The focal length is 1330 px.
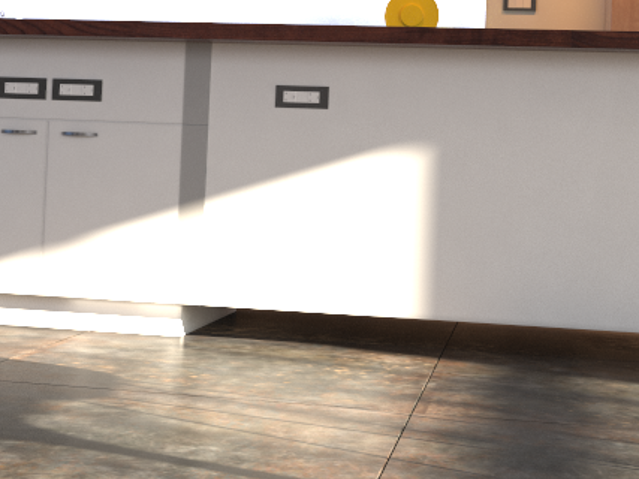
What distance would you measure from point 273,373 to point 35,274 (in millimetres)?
1030

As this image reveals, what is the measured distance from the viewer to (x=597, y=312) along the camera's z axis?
388cm

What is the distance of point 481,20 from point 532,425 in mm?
4104

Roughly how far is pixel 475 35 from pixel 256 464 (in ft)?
5.73

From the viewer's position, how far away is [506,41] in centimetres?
376

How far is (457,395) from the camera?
130 inches

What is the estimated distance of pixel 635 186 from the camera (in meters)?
3.84

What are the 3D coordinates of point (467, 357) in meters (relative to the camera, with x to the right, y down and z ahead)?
(0.44, 0.35, 3.98)

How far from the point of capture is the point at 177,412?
291cm

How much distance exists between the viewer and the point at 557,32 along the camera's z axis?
3.74 metres

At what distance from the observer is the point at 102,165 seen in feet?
13.4

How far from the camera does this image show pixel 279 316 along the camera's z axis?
480cm

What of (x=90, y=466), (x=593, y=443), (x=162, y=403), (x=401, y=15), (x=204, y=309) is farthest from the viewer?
(x=401, y=15)

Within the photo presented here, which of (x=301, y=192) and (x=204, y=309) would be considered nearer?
(x=301, y=192)

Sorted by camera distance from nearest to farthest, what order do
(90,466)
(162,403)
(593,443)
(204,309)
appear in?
(90,466) → (593,443) → (162,403) → (204,309)

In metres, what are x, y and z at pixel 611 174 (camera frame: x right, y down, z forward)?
(0.84, -0.19, 3.85)

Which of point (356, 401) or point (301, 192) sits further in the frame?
point (301, 192)

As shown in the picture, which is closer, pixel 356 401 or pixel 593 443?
pixel 593 443

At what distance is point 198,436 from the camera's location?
2.67 m

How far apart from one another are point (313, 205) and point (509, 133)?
62 cm

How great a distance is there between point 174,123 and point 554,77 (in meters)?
1.15

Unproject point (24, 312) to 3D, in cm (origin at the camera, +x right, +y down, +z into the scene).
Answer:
(-94, 23, 421)

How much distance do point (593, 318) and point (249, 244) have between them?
104cm
